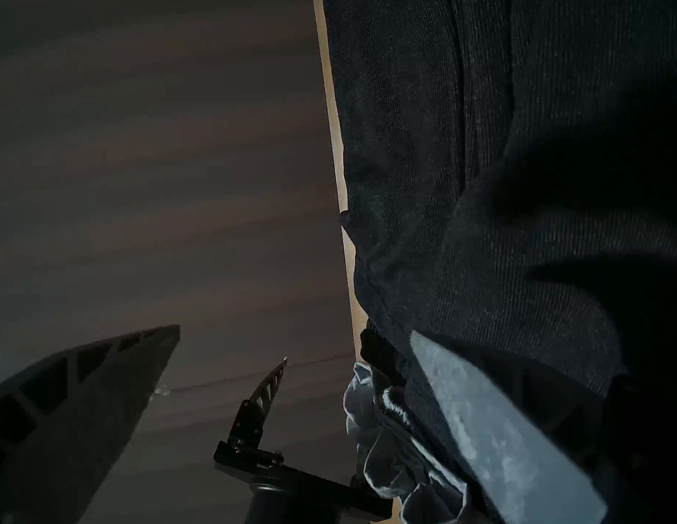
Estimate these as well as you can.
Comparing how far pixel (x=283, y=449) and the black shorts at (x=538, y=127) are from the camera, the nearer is the black shorts at (x=538, y=127).
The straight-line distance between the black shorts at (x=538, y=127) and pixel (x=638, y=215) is 4.0 centimeters.
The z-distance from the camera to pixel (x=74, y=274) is 85.1 centimeters.
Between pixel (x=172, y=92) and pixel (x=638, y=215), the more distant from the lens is pixel (x=172, y=92).
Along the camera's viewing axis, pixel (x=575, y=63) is 9.3 centimeters out.
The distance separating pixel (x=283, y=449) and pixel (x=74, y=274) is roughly 89.5 centimeters.
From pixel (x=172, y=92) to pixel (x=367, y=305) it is 75.4 centimeters.
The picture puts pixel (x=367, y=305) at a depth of 33.5 centimeters.
